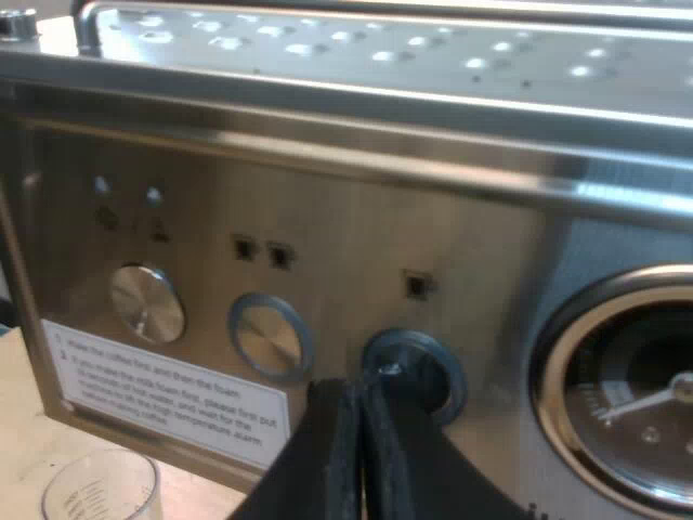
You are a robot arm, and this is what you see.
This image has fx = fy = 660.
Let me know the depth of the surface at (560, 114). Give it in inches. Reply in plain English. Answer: From the lens, the surface at (560, 114) is about 3.6 in away.
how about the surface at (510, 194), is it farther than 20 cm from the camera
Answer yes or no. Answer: No
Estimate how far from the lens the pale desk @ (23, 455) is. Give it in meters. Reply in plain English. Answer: The camera sees the pale desk @ (23, 455) at a depth of 0.478 m.
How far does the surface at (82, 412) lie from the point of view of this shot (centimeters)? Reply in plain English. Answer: From the lens, the surface at (82, 412) is about 17.0 cm away.
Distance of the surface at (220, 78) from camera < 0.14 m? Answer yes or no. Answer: Yes
